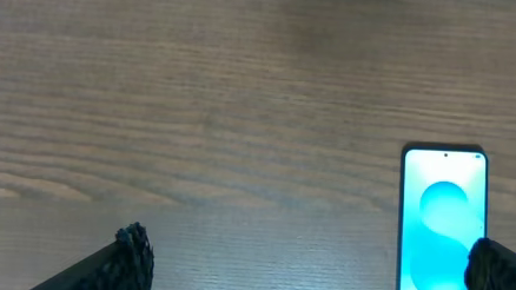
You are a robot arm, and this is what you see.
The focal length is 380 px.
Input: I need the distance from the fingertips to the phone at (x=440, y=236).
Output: 26.4 cm
